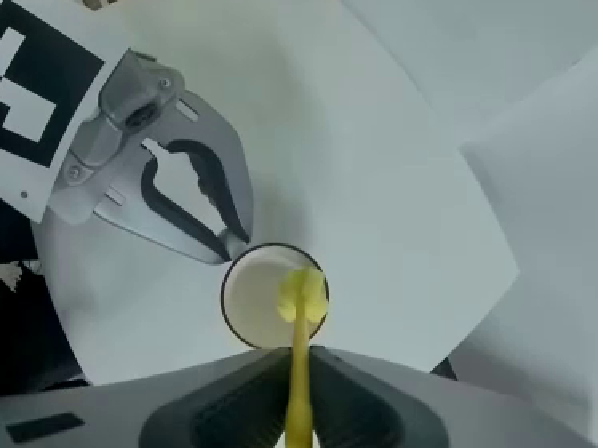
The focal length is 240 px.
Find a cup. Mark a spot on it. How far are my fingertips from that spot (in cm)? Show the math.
Where the fingertips would meet: at (287, 340), depth: about 10.7 cm
Cup: at (248, 296), depth: about 16.8 cm
Ahead = object depth - fingertip depth = 16.8 - 10.7 = 6.1 cm
Right of the fingertips: about -3.2 cm
Down from the fingertips: about -0.2 cm
Straight-line distance = sqrt(ahead^2 + right^2 + down^2) = sqrt(6.1^2 + (-3.2)^2 + (-0.2)^2) = 6.9 cm
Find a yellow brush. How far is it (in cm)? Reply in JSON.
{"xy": [298, 296], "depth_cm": 15.0}
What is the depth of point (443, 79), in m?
0.31
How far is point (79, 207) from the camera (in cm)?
10.2
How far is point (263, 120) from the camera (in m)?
0.29
